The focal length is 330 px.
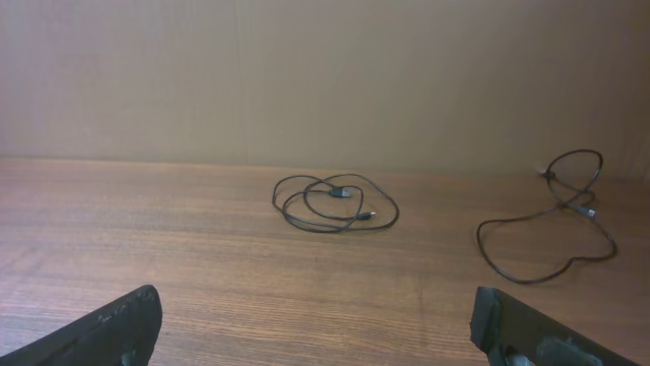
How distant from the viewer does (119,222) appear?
1.537 feet

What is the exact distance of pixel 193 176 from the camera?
60.5cm

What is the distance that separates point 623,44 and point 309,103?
1.635 feet

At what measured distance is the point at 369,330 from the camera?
30.4cm

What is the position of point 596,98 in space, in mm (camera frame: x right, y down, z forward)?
(453, -138, 537)

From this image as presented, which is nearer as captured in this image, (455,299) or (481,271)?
(455,299)

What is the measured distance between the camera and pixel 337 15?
0.528 metres

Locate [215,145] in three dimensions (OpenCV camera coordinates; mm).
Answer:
(-210, -72, 652)

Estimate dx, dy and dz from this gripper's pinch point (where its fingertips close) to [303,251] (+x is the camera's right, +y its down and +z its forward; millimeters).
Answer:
(-23, 51, 315)

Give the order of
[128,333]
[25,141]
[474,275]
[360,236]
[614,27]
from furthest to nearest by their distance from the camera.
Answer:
[25,141], [614,27], [360,236], [474,275], [128,333]

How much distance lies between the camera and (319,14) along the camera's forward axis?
53.0 cm

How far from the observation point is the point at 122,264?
0.387 metres

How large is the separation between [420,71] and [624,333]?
1.396 feet

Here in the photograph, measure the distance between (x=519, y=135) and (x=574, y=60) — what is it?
0.449 ft

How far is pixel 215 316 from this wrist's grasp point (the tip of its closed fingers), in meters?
0.265

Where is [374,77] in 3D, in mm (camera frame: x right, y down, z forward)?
(90, -179, 564)

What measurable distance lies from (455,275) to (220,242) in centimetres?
28.8

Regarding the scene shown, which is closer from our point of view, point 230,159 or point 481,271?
point 481,271

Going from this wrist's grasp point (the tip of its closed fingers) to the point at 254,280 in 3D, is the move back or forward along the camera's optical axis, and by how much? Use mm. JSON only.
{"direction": "forward", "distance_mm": 269}

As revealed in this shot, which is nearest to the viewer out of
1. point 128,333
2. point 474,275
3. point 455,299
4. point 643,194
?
point 128,333

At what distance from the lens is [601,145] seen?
0.569m

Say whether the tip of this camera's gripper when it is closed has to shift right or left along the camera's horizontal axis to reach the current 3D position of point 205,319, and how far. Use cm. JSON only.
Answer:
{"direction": "left", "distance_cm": 11.2}

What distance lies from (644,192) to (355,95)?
1.666 ft

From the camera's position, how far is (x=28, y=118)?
66.8cm

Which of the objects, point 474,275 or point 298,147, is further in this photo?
point 298,147

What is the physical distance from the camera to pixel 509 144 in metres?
0.588

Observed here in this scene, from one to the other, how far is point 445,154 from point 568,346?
0.582 metres
